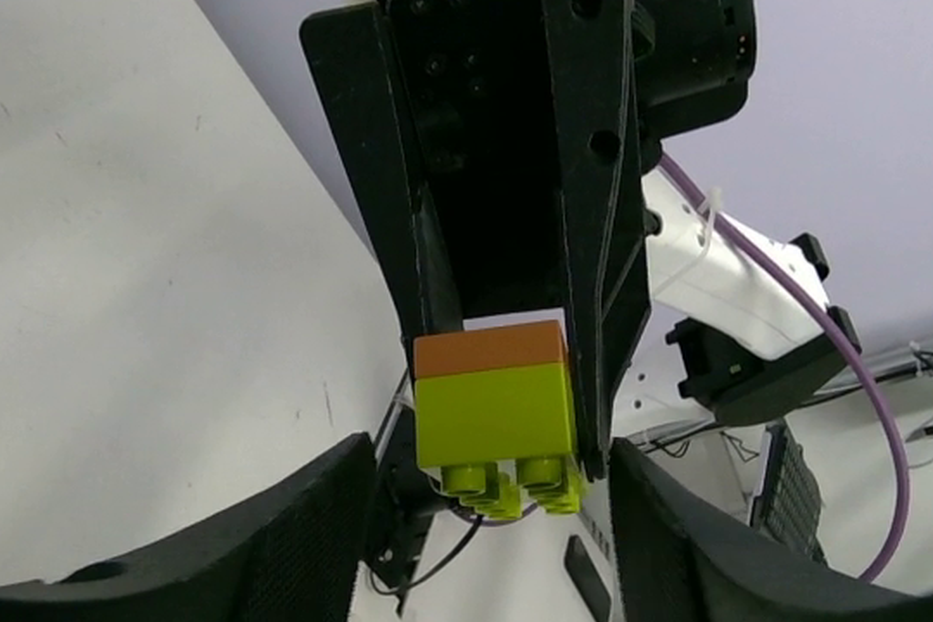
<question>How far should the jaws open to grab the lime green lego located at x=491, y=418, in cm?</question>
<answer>about 3.2 cm</answer>
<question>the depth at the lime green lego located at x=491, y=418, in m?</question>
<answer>about 0.142 m</answer>
